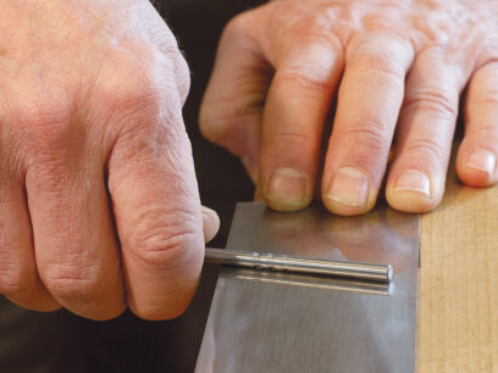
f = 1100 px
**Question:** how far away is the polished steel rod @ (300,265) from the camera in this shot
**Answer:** 33.5 cm.

